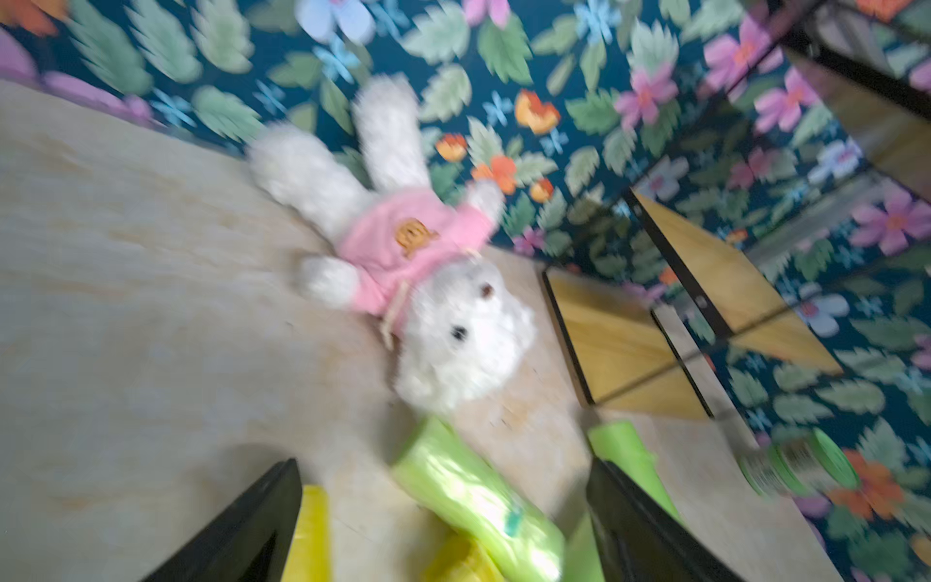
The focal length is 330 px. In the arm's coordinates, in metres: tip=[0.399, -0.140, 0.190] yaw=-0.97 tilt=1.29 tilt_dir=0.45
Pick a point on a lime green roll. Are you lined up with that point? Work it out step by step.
Lime green roll: at (616, 441)
Where the gripper would land if lowered straight down: (328, 559)
Error right in the image ≈ 0.262 m
Error up in the image ≈ 0.104 m
Image right, in the arm's axes = (cos(yaw), sin(yaw)) = (cos(-0.97), sin(-0.97)) = (0.565, -0.825)
Image up, in the arm's axes = (-sin(yaw), cos(yaw)) = (0.825, 0.565)
Move = error right * image right + error up * image up = 0.262 * (0.565, -0.825) + 0.104 * (0.825, 0.565) = (0.234, -0.157) m
New position = tip + move = (0.399, -0.140) + (0.234, -0.157) = (0.633, -0.297) m
Length of the move = sqrt(0.234^2 + (-0.157)^2) = 0.282 m
Lined up (within 0.02 m)? 0.282 >= 0.02, so no
